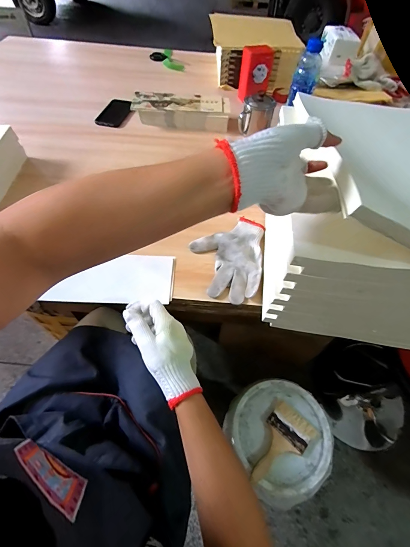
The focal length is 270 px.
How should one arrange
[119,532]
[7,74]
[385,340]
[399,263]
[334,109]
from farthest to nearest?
[7,74], [334,109], [385,340], [399,263], [119,532]

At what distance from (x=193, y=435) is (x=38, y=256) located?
276mm

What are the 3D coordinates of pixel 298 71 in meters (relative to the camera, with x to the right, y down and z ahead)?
(0.257, -0.553, 0.726)

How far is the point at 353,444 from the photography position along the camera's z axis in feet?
3.487

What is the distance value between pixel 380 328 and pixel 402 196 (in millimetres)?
299

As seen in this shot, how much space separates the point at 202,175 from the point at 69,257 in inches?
5.43

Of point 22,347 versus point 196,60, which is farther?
point 22,347

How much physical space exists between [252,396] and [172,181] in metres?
0.662

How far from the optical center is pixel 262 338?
3.562 feet

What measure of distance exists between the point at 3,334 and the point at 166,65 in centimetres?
134.1

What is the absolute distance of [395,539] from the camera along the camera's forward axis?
909 mm

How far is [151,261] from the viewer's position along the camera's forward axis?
532mm

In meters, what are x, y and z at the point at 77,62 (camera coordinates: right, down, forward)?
(-0.485, -0.799, 1.013)

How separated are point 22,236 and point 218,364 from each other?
1.117 m

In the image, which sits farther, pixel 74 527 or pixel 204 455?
pixel 204 455

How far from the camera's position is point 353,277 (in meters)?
0.332

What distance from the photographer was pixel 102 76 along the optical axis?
0.966 m

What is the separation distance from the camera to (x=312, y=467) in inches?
25.25

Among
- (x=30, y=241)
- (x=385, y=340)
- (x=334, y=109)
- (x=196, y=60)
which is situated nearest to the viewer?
(x=30, y=241)

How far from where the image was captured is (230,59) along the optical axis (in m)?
0.885

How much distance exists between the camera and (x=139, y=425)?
501mm

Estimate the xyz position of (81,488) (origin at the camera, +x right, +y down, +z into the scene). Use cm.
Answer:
(-13.0, 22.6, 28.8)

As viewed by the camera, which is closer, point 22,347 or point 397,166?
point 397,166
